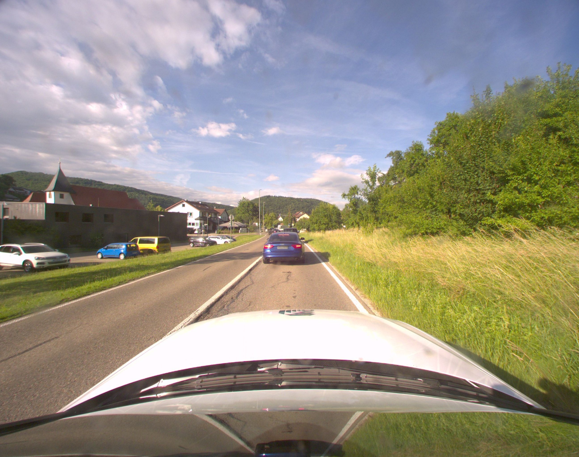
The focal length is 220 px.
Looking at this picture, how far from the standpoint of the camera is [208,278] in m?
6.68

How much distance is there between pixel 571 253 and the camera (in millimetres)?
3700

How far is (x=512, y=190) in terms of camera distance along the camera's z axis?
286 inches

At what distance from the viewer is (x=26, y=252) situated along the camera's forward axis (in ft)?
46.4

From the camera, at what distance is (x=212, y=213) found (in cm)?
7781

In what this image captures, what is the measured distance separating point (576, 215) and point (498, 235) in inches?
81.4

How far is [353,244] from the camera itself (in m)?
12.9

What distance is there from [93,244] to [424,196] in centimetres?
3557

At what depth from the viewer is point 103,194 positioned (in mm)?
74397

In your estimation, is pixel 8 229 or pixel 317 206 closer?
pixel 8 229

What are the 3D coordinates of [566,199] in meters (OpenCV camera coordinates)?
(7.23, -0.73, 5.74)

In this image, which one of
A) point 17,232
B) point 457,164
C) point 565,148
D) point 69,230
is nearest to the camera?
point 565,148

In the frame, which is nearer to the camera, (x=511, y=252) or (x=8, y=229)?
(x=511, y=252)

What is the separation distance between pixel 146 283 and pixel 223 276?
2150mm

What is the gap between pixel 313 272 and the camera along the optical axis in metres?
7.49

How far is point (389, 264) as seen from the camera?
7.45 meters

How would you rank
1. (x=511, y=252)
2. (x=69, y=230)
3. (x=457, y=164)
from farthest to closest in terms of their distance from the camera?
(x=69, y=230), (x=457, y=164), (x=511, y=252)

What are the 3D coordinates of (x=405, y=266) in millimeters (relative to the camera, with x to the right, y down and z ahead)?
(3396, 1182, 6542)

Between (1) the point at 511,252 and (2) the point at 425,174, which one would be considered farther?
(2) the point at 425,174

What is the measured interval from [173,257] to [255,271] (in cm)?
913

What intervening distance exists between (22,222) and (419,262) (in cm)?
3389

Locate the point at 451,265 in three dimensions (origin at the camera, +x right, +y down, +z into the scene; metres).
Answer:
(3.46, 0.83, 4.74)

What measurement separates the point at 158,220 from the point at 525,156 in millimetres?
44453
